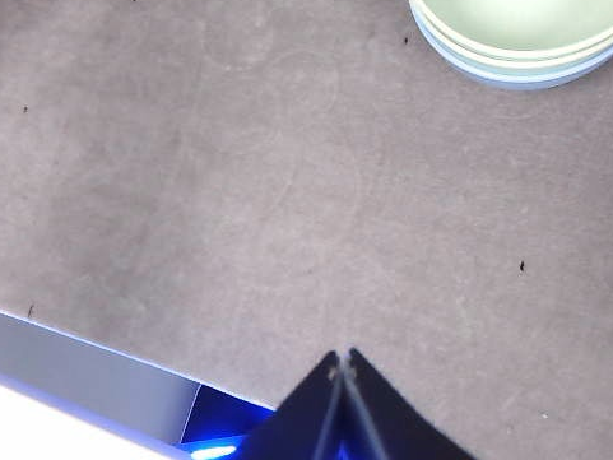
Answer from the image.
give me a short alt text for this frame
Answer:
Pastel bowls stacked on a grey-brown tabletop
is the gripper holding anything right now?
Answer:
No, nothing is visibly held in the gripper.
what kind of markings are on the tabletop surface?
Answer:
small dark specks and faint scuffs
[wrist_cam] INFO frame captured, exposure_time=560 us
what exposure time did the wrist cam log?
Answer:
560 us
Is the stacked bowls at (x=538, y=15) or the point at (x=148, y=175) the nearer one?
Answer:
stacked bowls at (x=538, y=15)
